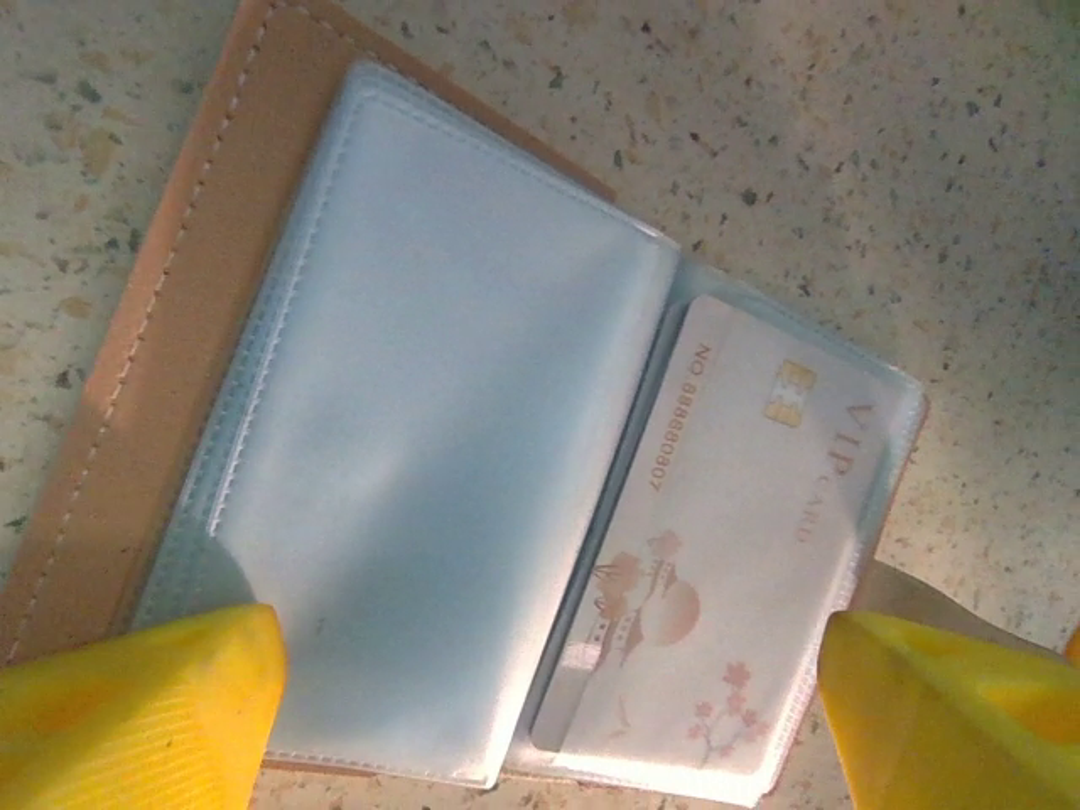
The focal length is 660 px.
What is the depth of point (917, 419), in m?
0.14
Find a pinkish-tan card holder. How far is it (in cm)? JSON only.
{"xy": [186, 321], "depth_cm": 8.8}
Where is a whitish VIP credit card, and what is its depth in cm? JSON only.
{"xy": [726, 540], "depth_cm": 12.7}
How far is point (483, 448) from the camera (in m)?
0.10
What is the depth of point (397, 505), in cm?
9.9
